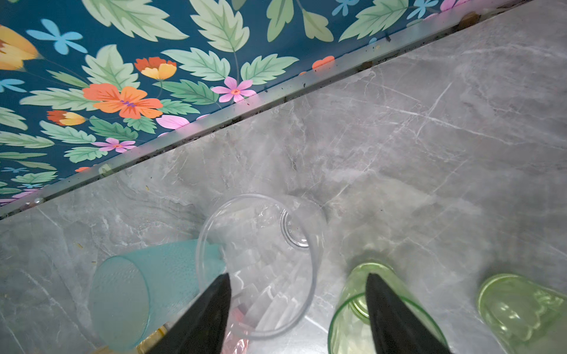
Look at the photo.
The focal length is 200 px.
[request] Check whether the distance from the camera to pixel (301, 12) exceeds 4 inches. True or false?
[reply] True
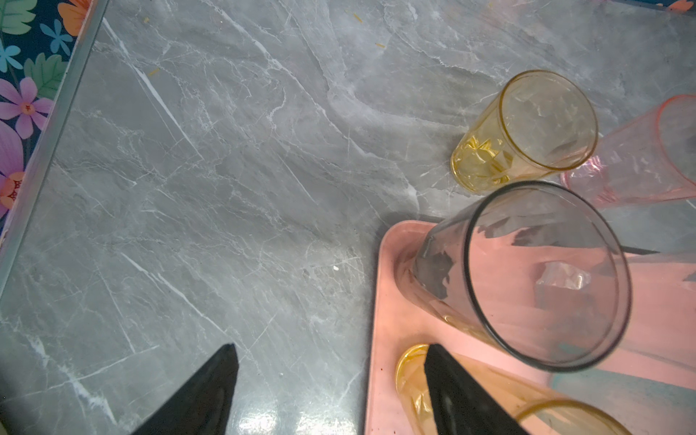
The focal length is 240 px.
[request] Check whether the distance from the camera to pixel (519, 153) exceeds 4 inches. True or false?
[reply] True
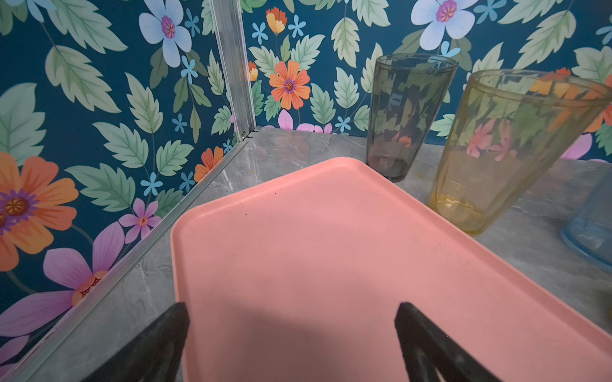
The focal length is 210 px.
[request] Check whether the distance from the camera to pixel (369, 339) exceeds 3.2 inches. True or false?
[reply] True
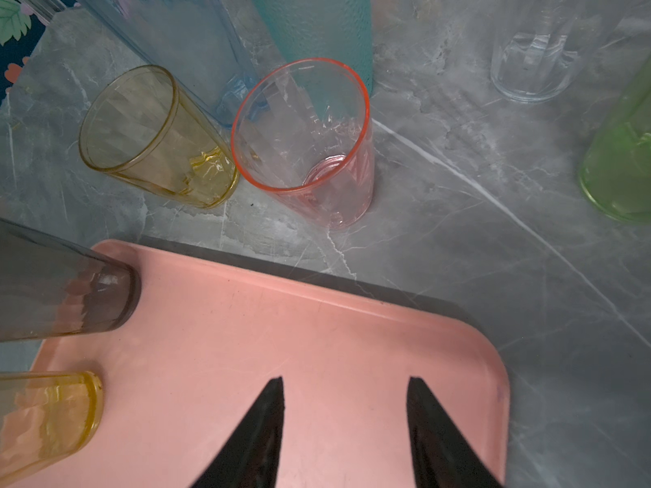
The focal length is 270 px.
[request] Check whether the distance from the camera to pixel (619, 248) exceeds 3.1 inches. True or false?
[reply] True
